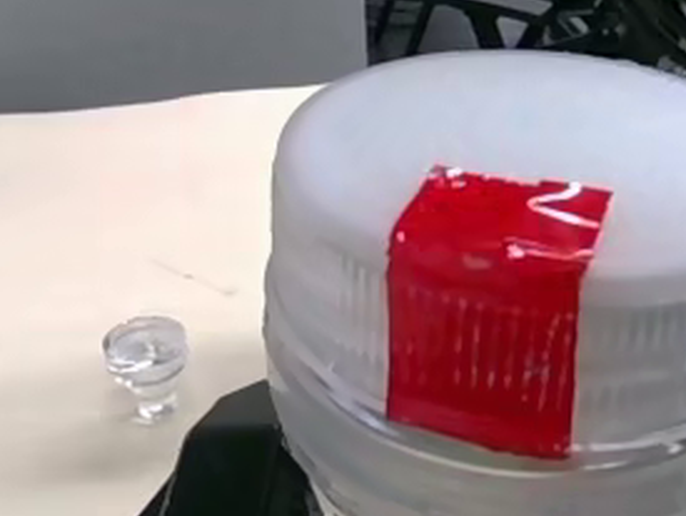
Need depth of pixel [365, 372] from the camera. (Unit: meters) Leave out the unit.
0.061
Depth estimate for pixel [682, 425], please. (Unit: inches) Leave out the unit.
2.3
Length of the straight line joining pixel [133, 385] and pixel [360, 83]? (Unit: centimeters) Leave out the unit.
30.6
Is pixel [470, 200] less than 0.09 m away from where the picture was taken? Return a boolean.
true
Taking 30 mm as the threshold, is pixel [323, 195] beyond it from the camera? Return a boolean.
true
